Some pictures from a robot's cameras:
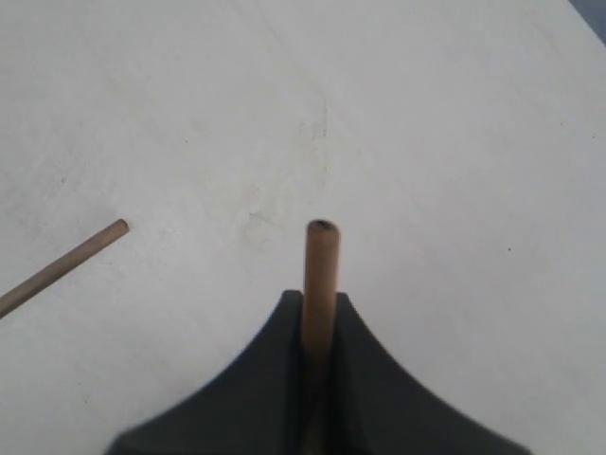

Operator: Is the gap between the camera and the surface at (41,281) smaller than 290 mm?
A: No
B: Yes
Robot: B
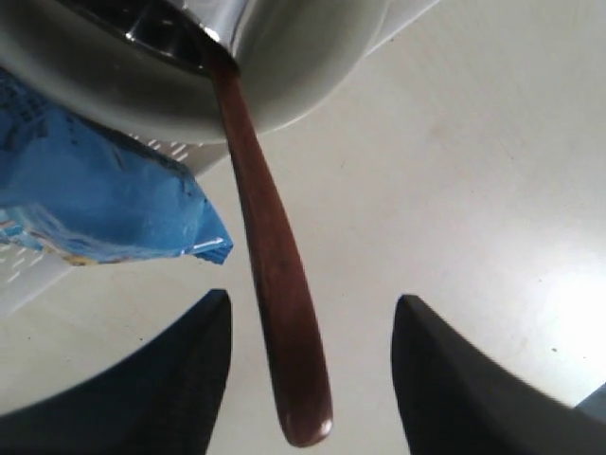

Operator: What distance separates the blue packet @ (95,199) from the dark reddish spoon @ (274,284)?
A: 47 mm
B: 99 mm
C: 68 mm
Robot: A
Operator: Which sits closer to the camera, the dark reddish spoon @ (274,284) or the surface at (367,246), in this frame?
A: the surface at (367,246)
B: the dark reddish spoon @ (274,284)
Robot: B
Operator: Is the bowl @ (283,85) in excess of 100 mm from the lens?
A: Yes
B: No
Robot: A
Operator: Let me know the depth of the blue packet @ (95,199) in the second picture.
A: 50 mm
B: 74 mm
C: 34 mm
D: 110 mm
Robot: D
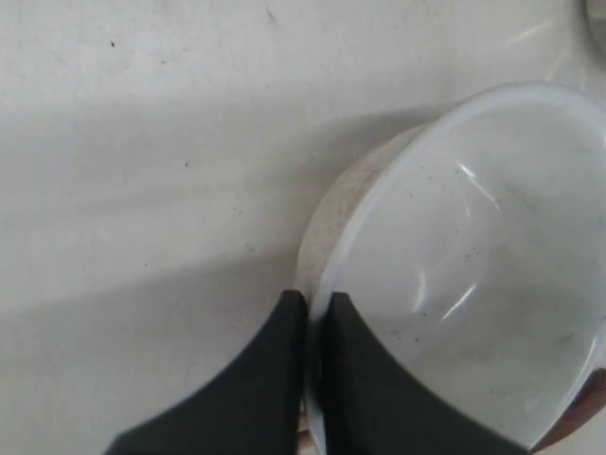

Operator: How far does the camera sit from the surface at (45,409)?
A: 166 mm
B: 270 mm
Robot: A
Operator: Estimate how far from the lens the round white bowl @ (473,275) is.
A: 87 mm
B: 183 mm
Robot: B
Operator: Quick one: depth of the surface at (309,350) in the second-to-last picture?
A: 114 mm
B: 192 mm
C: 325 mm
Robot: A
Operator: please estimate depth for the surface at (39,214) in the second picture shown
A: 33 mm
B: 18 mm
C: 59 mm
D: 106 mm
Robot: D
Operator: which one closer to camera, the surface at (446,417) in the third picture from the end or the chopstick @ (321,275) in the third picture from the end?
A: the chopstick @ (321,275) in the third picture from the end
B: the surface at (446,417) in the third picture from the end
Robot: B
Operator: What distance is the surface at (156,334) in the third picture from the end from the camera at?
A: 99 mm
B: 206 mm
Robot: B
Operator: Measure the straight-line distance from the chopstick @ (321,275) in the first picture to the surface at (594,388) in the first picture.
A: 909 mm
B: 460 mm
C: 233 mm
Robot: C
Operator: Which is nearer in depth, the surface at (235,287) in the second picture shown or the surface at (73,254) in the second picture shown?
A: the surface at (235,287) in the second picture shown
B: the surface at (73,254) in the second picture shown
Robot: B
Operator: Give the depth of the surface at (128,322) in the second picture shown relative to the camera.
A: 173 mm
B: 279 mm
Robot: B
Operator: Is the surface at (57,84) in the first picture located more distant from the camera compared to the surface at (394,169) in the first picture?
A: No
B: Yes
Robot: A
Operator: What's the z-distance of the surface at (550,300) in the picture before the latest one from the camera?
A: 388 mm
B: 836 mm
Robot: A
